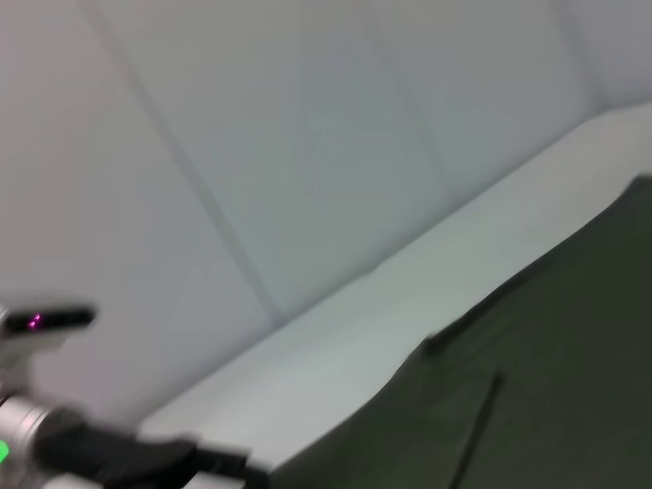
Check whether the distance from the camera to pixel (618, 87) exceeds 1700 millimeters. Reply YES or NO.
NO.
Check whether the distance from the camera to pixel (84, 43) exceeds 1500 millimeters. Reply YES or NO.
NO.
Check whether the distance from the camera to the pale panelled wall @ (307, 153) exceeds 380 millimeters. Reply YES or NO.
YES.
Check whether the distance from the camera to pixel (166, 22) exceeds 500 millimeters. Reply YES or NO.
YES.
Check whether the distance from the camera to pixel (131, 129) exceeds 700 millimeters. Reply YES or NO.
YES.
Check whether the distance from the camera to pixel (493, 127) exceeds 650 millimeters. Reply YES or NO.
YES.
